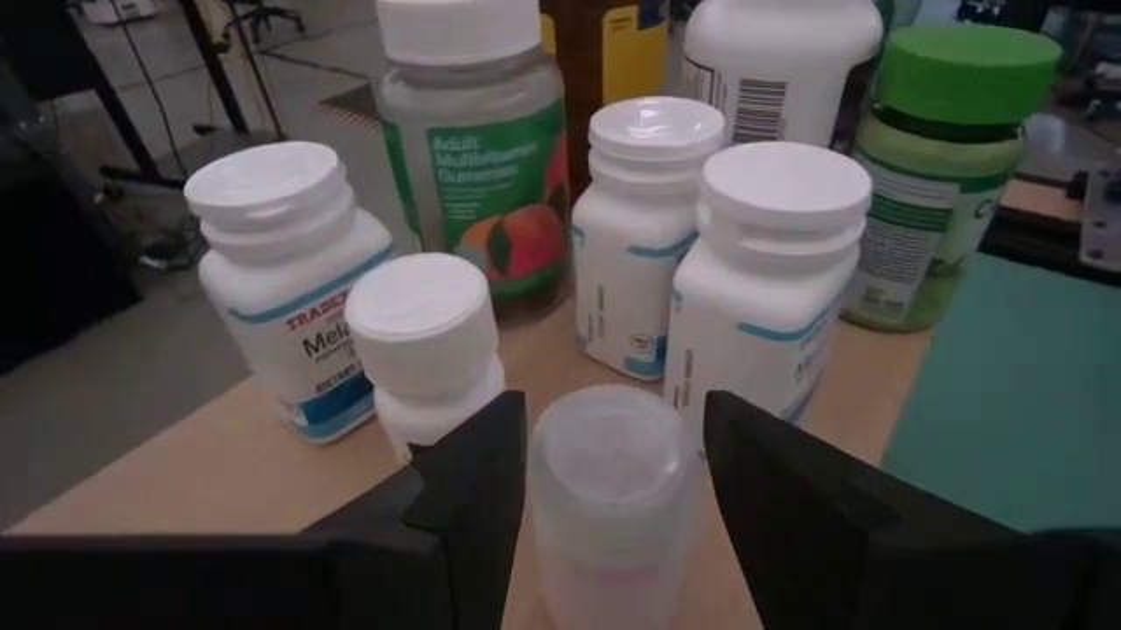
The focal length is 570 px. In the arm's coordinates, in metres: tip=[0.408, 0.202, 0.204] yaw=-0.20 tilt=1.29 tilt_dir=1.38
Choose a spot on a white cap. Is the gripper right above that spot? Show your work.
White cap: at (438, 32)
Where the gripper would land: (618, 418)
Gap right in the picture ≈ -0.044 m
Gap up in the picture ≈ 0.100 m
Picture right, in the arm's axes = (cos(yaw), sin(yaw)) = (cos(-0.20), sin(-0.20)) = (0.980, -0.199)
Picture up, in the arm's axes = (-sin(yaw), cos(yaw)) = (0.199, 0.980)
Move = gap right · picture right + gap up · picture up = -0.044 · (0.980, -0.199) + 0.100 · (0.199, 0.980) = (-0.023, 0.107) m
Target = tip + move = (0.408, 0.202) + (-0.023, 0.107) = (0.385, 0.309) m
Length of the move = √((-0.023)² + 0.107²) = 0.109 m
Lined up (within 0.02 m)? 0.109 ≥ 0.02, so no
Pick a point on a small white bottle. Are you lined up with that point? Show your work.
Small white bottle: at (655, 133)
Where the gripper would land: (618, 418)
Gap right in the picture ≈ 0.016 m
Gap up in the picture ≈ 0.080 m
Picture right, in the arm's axes = (cos(yaw), sin(yaw)) = (cos(-0.20), sin(-0.20)) = (0.980, -0.199)
Picture up, in the arm's axes = (-sin(yaw), cos(yaw)) = (0.199, 0.980)
Move = gap right · picture right + gap up · picture up = 0.016 · (0.980, -0.199) + 0.080 · (0.199, 0.980) = (0.032, 0.075) m
Target = tip + move = (0.408, 0.202) + (0.032, 0.075) = (0.440, 0.277) m
Length of the move = √(0.032² + 0.075²) = 0.082 m
Lined up (within 0.02 m)? 0.082 ≥ 0.02, so no
